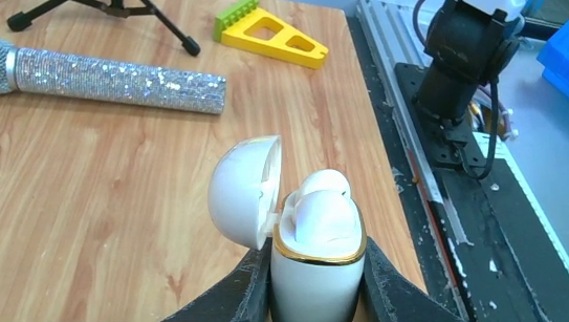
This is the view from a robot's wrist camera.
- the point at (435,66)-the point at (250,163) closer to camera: The point at (250,163).
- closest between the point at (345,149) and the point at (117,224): The point at (117,224).
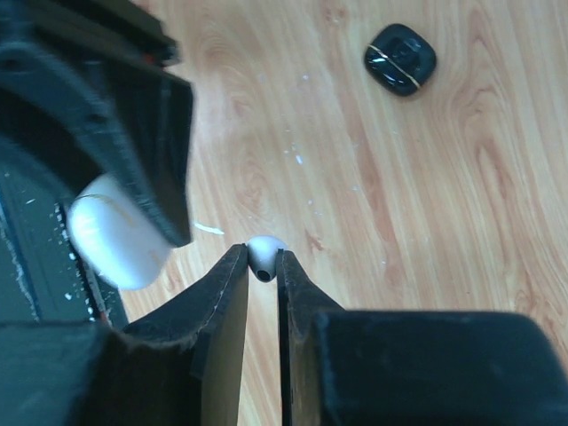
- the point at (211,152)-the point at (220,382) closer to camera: The point at (220,382).
